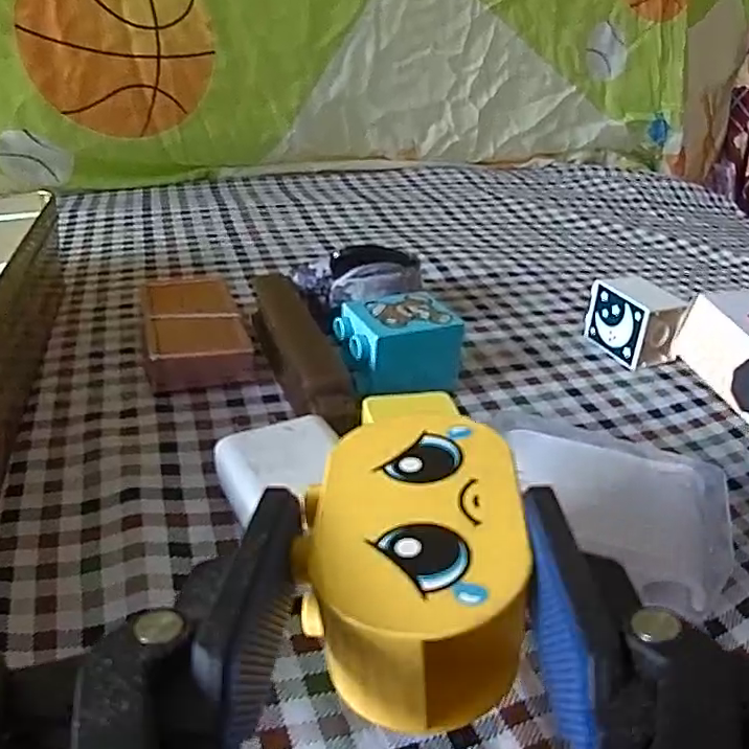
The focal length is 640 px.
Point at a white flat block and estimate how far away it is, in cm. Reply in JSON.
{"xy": [269, 466], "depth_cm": 17.3}
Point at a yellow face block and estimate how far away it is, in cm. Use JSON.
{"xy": [421, 570], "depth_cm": 9.9}
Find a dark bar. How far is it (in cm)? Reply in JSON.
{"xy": [305, 356], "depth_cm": 22.5}
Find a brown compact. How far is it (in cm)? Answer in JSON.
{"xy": [196, 335], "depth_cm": 24.5}
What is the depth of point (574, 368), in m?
0.28
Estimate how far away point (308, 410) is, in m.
0.21
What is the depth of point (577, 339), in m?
0.31
